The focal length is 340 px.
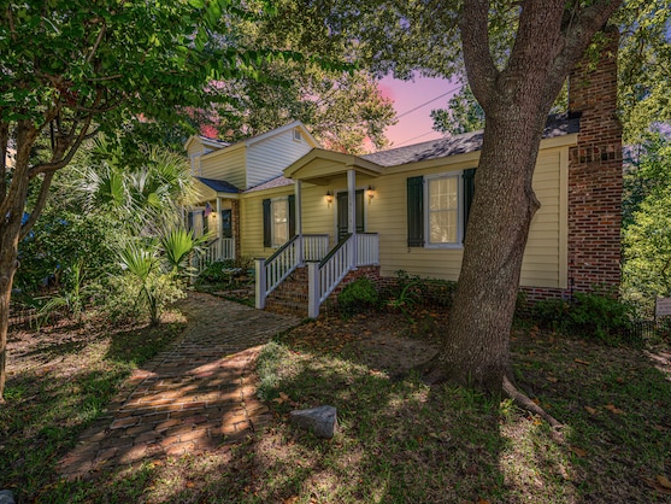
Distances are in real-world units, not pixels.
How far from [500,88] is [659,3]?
7185 mm

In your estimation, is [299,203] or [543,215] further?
[299,203]

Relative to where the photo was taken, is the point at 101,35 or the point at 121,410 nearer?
the point at 101,35

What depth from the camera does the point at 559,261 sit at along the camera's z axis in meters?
6.57

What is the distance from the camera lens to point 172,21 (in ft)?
8.49

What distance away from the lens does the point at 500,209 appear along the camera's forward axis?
138 inches

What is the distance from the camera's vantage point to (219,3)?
246 centimetres

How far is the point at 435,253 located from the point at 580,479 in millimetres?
5757

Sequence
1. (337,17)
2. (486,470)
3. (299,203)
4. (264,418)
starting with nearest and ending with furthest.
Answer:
(486,470), (264,418), (337,17), (299,203)

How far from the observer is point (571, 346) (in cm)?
528

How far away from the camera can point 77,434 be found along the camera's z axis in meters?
2.79

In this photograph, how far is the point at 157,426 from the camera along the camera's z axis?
2.93 m

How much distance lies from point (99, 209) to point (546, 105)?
7.15 metres

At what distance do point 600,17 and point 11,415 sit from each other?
23.5ft

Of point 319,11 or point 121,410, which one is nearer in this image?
point 121,410

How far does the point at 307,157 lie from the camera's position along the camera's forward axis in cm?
849

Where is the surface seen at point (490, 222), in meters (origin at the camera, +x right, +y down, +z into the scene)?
(1.60, -0.31, 3.54)

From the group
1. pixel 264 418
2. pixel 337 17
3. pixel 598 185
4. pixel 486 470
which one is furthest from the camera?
pixel 337 17

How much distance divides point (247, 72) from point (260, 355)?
11.5ft

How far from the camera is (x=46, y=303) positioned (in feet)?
18.2

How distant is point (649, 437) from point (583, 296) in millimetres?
3388

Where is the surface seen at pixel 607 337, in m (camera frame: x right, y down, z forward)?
(4.31, 1.35, 5.51)

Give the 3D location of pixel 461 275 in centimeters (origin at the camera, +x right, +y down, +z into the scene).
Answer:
(140, 26, 379)
